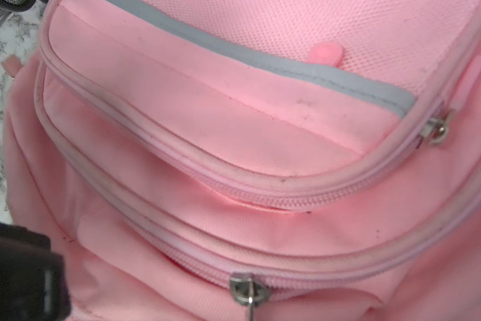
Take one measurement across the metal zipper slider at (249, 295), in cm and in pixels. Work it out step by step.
Actual size ≈ 1.1 cm
Endpoints: (237, 302), (265, 286)
Size in pixels = √((265 - 237)² + (302 - 286)²) = 32 px
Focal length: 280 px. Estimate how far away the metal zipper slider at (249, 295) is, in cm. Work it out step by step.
Distance from the camera = focal length × actual size / size in pixels = 280 × 1.1 / 32 = 9.6 cm
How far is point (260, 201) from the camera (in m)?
0.103
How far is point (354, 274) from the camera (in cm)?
9.8
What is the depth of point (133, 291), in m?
0.121
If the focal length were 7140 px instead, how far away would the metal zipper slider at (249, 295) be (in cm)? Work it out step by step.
Distance from the camera = focal length × actual size / size in pixels = 7140 × 1.1 / 32 = 245.4 cm
